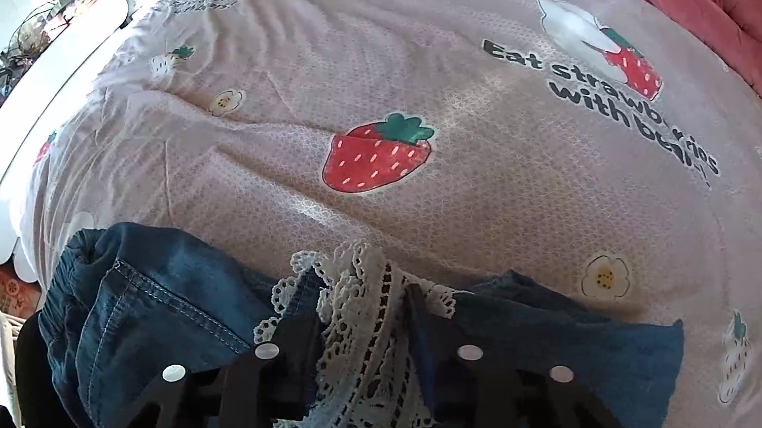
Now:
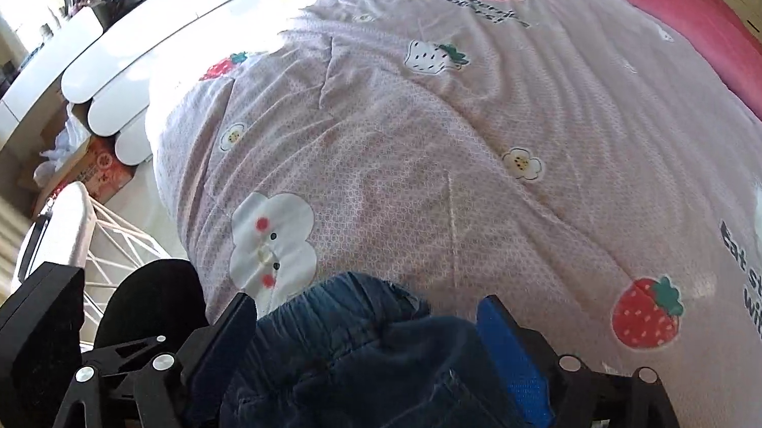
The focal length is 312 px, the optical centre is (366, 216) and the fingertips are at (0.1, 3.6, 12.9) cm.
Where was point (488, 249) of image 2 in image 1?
[192, 177]
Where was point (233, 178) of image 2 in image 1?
[54, 222]
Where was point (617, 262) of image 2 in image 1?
[320, 128]
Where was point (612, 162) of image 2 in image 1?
[314, 56]
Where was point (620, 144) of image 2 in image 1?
[323, 38]
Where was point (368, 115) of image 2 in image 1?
[121, 131]
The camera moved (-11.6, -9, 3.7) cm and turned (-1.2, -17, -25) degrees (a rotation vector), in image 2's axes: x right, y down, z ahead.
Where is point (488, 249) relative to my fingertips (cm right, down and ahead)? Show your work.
Match in image 1: (192, 177)
Lens distortion: too large to triangulate
Depth ≈ 18.5 cm
Right of the camera ≈ 7.7 cm
Down from the camera ≈ 2.1 cm
Offset = (right, down, depth) − fingertips = (7.7, 2.1, 18.5) − (0.1, 3.6, 12.9) = (7.6, -1.5, 5.6) cm
Between the fingers? no
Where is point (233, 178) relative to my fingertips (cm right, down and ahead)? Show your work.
Match in image 1: (54, 222)
Lens distortion: too large to triangulate
Depth ≈ 24.7 cm
Right of the camera ≈ -11.2 cm
Down from the camera ≈ -3.2 cm
Offset = (right, down, depth) − fingertips = (-11.2, -3.2, 24.7) − (0.1, 3.6, 12.9) = (-11.3, -6.8, 11.8) cm
Between the fingers? no
